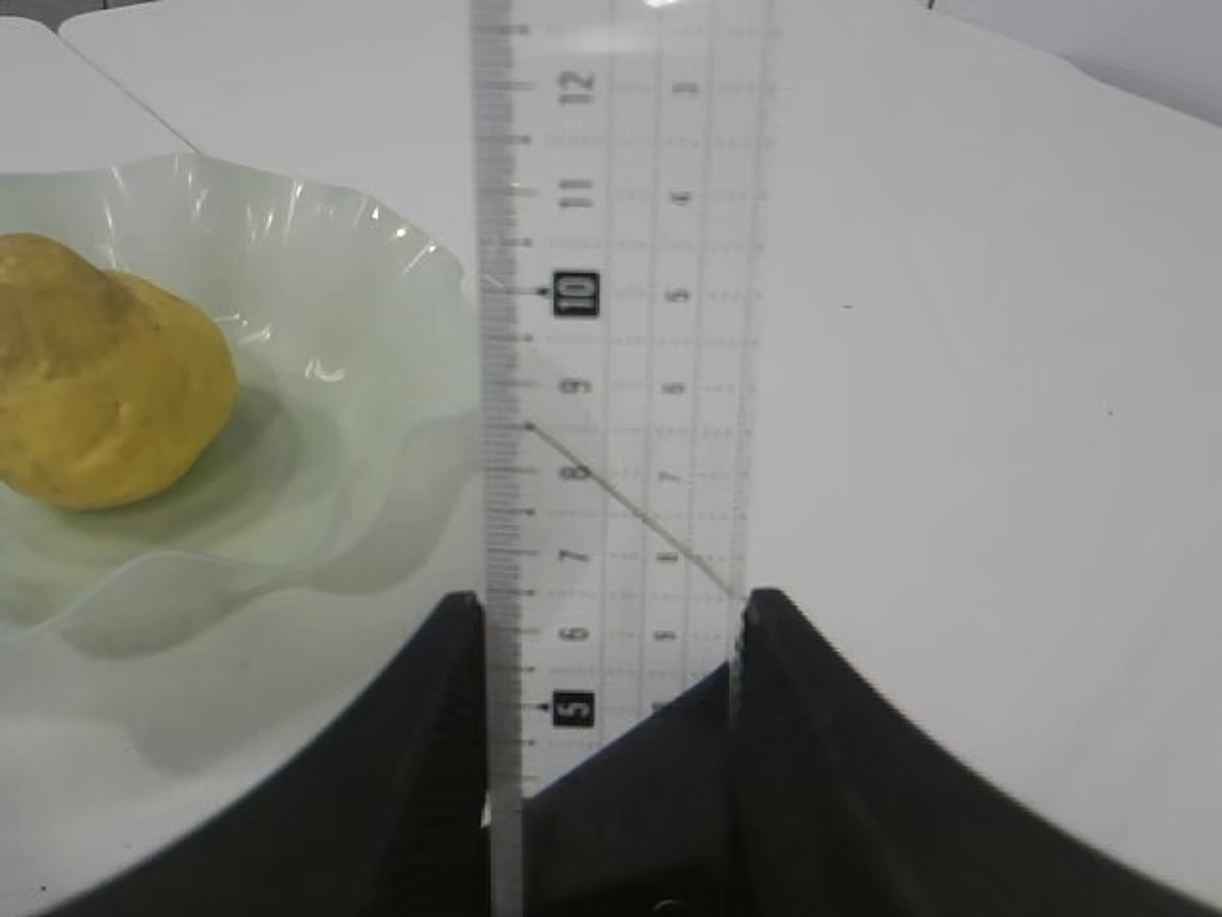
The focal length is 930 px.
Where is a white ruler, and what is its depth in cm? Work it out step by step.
Pixel: (621, 109)
Edge pixels: (487, 458), (747, 458)
Size in the image = 747 - 487 = 260 px
Physical size ~ 3.1 cm
Distance from the camera = focal length * physical size / size in the image = 930 * 3.1 / 260 = 11.1 cm
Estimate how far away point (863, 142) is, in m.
0.581
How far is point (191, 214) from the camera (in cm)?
36.0
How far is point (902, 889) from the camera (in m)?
0.061
